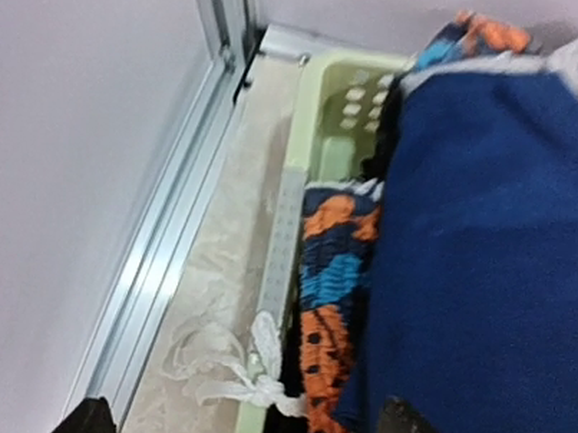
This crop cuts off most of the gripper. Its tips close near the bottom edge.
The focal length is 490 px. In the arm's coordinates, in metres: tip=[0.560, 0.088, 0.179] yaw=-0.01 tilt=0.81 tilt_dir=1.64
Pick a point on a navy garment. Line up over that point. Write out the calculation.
Navy garment: at (538, 319)
Where the gripper would land: (265, 394)
Gap right in the image ~ 0.089 m
Gap up in the image ~ 0.021 m
Image right, in the arm's axes = (cos(yaw), sin(yaw)) = (cos(-0.01), sin(-0.01)) = (1.000, -0.010)
Image up, in the arm's axes = (-sin(yaw), cos(yaw)) = (0.010, 1.000)
Move = gap right * image right + gap up * image up = 0.089 * (1.000, -0.010) + 0.021 * (0.010, 1.000) = (0.089, 0.020) m
New position = tip + move = (0.560, 0.088) + (0.089, 0.020) = (0.649, 0.108) m
Length of the move = sqrt(0.089**2 + 0.020**2) = 0.091 m
Lined up before moving (within 0.02 m)? 0.091 >= 0.02, so no
